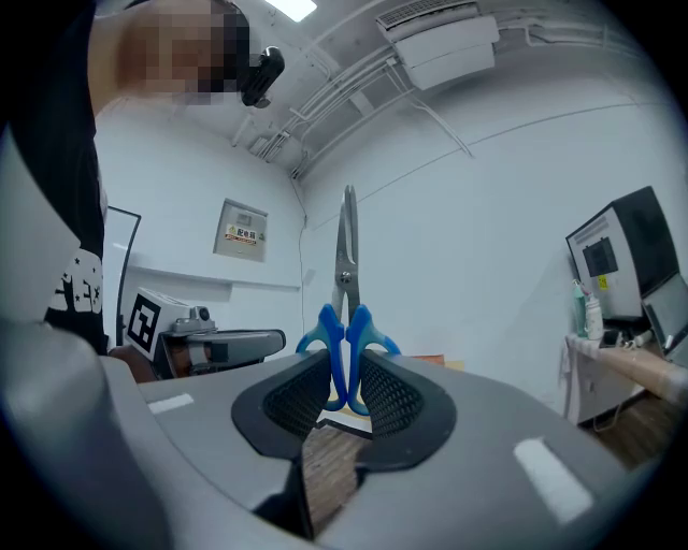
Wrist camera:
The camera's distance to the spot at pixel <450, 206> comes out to 96.5 cm.
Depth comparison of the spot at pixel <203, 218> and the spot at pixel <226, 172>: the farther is the spot at pixel <226, 172>.
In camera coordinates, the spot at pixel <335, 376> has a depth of 10.1 cm.
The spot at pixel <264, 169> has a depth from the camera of 167.7 cm.
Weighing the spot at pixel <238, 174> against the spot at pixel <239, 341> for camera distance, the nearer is the spot at pixel <239, 341>.
